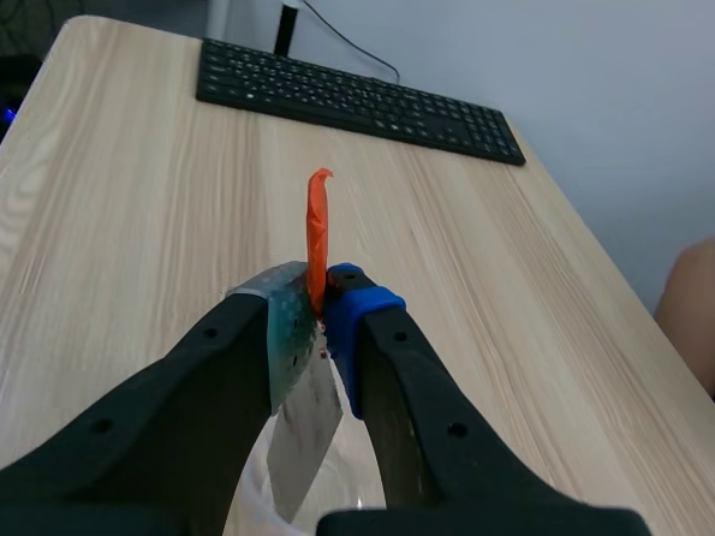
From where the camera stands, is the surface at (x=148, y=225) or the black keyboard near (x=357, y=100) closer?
surface at (x=148, y=225)
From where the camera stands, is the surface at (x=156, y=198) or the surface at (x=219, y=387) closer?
surface at (x=219, y=387)
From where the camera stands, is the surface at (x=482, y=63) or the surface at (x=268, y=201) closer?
surface at (x=268, y=201)
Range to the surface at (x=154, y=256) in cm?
34
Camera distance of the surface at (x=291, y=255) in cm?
38
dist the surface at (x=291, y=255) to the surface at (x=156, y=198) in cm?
12
